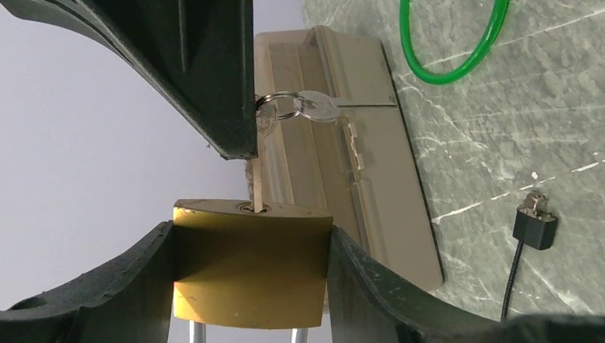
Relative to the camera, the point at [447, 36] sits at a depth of 51.9 cm.
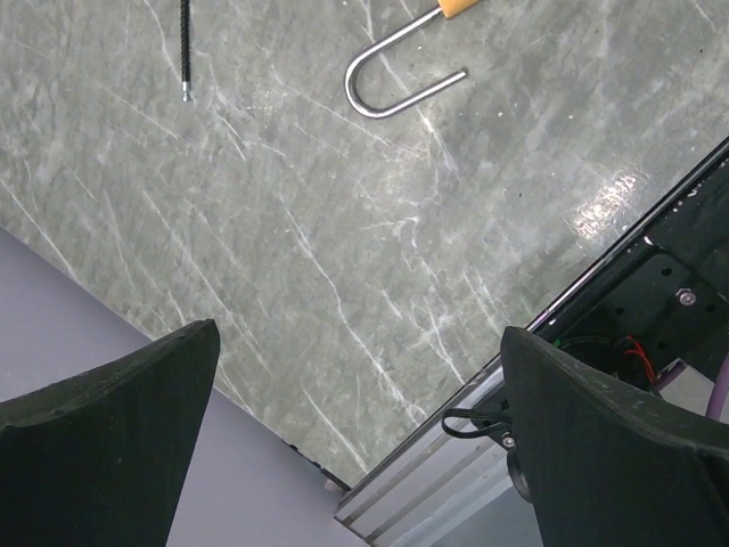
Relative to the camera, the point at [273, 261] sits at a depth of 41.3 cm.
